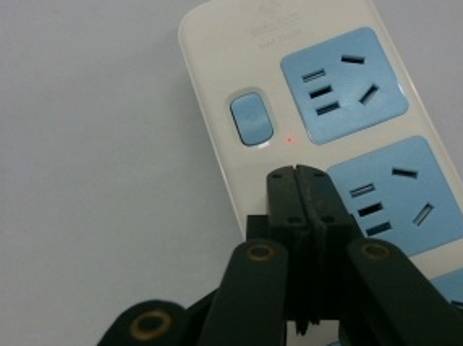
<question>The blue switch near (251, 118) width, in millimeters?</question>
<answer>12</answer>
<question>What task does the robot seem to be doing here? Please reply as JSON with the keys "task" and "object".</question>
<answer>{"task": "possibly reaching toward the object to press its switch", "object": "power strip"}</answer>
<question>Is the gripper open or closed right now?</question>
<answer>It looks closed.</answer>
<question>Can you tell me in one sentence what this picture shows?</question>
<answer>A black robot gripper is held over a white power strip with blue sockets and a blue switch, lying on a plain grey surface.</answer>
